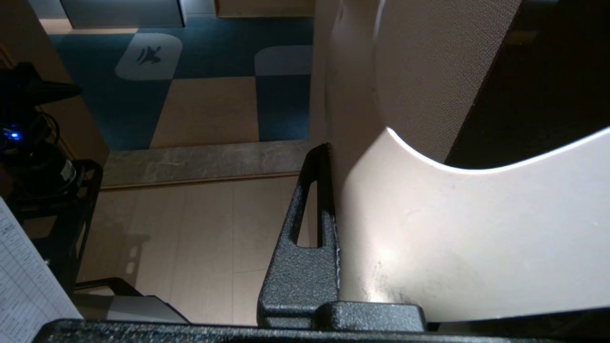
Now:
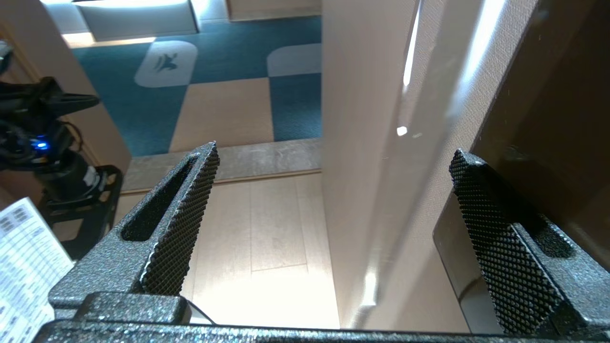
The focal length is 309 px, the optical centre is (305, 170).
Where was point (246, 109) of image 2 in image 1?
[231, 108]
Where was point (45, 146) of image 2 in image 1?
[19, 136]
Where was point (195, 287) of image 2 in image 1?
[174, 289]
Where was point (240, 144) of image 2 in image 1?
[225, 143]
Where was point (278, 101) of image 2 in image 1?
[264, 101]
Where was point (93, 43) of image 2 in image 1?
[71, 30]
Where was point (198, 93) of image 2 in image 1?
[182, 88]
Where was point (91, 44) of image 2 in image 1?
[68, 31]
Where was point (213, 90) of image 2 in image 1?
[198, 86]
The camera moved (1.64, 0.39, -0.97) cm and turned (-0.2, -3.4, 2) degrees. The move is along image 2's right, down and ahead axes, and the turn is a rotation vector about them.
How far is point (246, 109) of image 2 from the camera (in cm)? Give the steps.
In image 1: (231, 108)
Lens distortion: small
Corrected for the turn = (231, 108) rotated by (0.2, 3.4, -2) degrees = (248, 110)
Parallax in x = 248 − 246 = 2 px, too small to triangulate
Depth ≈ 182.5 cm
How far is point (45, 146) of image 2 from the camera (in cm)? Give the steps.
In image 1: (19, 136)
Lens distortion: small
Corrected for the turn = (19, 136) rotated by (0.2, 3.4, -2) degrees = (50, 146)
Parallax in x = 50 − 45 = 5 px, too small to triangulate
Depth ≈ 53.2 cm
